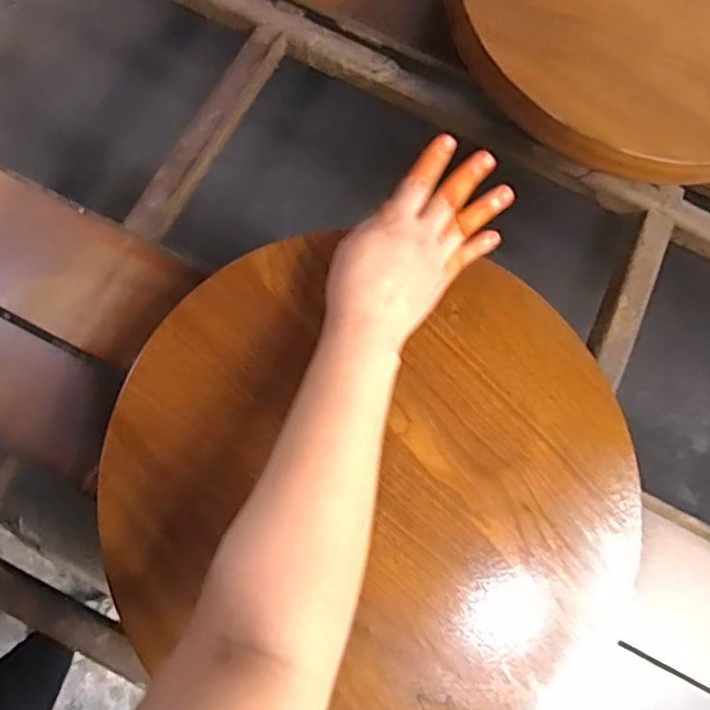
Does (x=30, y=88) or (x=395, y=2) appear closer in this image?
(x=395, y=2)

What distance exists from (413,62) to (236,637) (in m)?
0.62

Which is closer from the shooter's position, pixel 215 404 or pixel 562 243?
pixel 215 404

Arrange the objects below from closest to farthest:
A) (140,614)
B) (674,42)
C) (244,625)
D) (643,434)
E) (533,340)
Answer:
1. (244,625)
2. (140,614)
3. (533,340)
4. (674,42)
5. (643,434)

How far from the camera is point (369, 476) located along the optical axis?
412 millimetres

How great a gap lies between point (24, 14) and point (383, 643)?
3.738 feet

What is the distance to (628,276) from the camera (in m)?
0.69

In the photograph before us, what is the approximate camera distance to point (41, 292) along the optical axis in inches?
23.18

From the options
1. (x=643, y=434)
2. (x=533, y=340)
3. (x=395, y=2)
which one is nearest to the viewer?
(x=533, y=340)

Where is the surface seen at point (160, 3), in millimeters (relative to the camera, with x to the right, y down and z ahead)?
(-319, -576, 975)

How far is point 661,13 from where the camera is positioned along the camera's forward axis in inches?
25.27

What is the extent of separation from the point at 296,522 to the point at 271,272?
0.718ft

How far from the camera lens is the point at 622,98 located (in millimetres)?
618

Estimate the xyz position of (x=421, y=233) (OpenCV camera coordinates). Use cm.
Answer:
(4.9, -9.6, 49.4)

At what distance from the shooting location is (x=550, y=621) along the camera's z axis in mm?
504

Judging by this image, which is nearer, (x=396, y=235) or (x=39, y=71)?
(x=396, y=235)

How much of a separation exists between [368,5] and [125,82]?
0.51 m

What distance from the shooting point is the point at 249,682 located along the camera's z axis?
330 mm

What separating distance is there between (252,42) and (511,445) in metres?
0.52

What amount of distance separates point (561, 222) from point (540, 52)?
0.43 metres

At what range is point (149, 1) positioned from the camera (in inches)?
38.70

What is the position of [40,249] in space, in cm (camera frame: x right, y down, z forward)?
(-31.2, -10.5, 60.0)

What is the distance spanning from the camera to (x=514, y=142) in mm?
716
